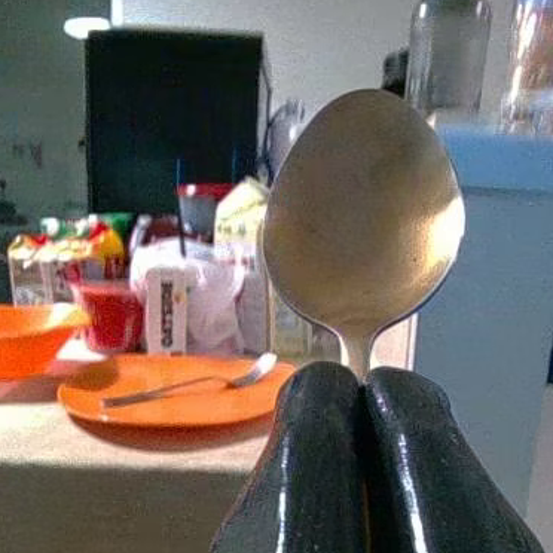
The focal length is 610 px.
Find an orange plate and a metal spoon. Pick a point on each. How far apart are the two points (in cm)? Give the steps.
Orange plate: pixel (177, 394), depth ≈ 57.0 cm
Metal spoon: pixel (364, 220), depth ≈ 13.3 cm
Difference in the image plane ≈ 15.5 cm
Depth difference = 57.0 - 13.3 = 43.7 cm
Distance = √(difference in the image plane² + depth difference²) = √(15.5² + 43.7²) = 46.4 cm
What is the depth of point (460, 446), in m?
0.074
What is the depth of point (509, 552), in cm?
6.1
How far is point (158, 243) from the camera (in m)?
0.756
